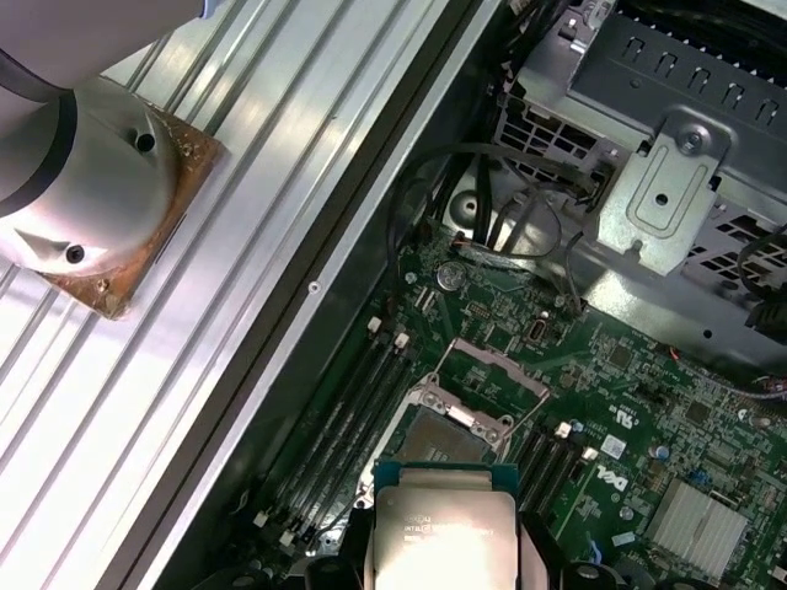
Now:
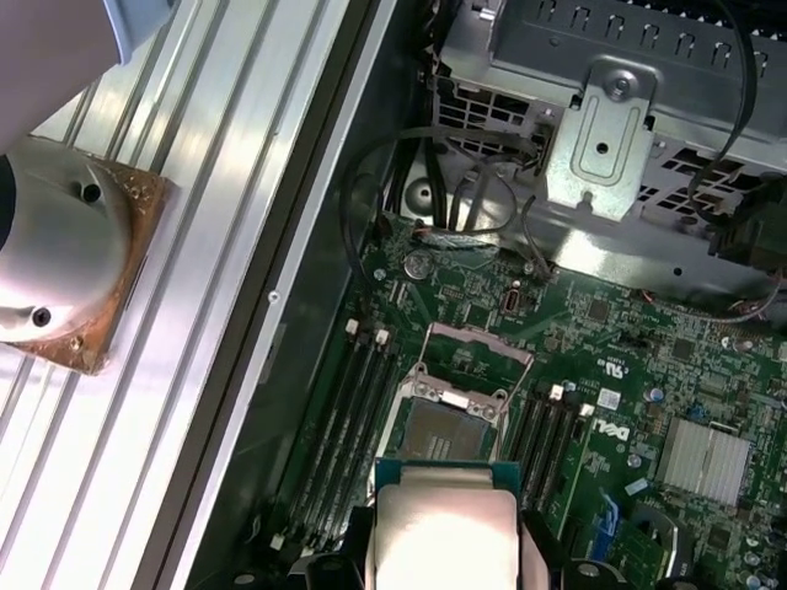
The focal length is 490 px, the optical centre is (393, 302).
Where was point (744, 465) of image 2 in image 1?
[737, 540]
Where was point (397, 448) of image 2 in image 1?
[395, 452]
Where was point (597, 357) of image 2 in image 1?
[609, 402]
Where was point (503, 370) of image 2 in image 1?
[513, 397]
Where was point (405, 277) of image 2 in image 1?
[435, 285]
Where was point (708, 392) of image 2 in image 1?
[715, 461]
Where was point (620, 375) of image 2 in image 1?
[629, 425]
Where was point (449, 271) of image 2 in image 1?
[480, 288]
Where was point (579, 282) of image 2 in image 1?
[607, 325]
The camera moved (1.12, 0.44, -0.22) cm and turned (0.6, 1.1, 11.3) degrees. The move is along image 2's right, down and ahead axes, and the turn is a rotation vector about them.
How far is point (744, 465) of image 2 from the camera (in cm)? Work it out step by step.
Same point in image 1: (737, 540)
Lens distortion: small
Corrected for the turn = (737, 540) rotated by (-0.6, -1.1, -11.3) degrees = (764, 472)
Parallax in x = 764 - 744 = 20 px
Pixels from centre = 764 - 393 = 371 px
Depth = (focal length * move right - pixels from centre * move ahead) / parallax = (490 * 1.12 - 371 * (-0.22)) / 20 = (548.8 - (-81.62)) / 20 = 630.42 / 20 = 31.5 cm
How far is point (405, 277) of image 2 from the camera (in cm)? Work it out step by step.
Same point in image 1: (435, 285)
Lens distortion: small
Corrected for the turn = (435, 285) rotated by (-0.6, -1.1, -11.3) degrees = (422, 283)
Parallax in x = 422 - 405 = 17 px
Pixels from centre = 422 - 393 = 29 px
Depth = (focal length * move right - pixels from centre * move ahead) / parallax = (490 * 1.12 - 29 * (-0.22)) / 17 = (548.8 - (-6.38)) / 17 = 555.18 / 17 = 32.7 cm
